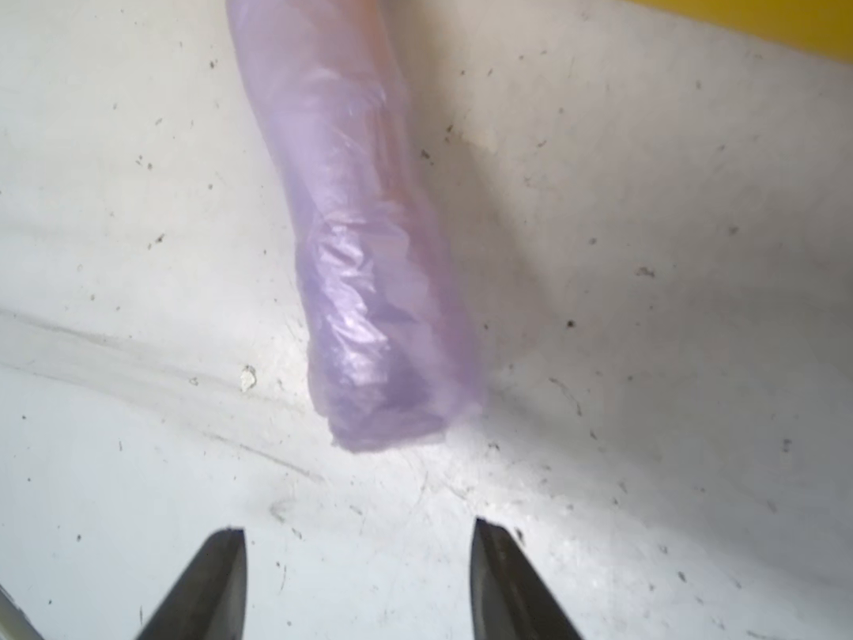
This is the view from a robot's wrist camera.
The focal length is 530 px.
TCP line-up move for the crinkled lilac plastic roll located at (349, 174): Left 0.00m, up 0.05m.
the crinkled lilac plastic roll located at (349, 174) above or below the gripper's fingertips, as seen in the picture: Above.
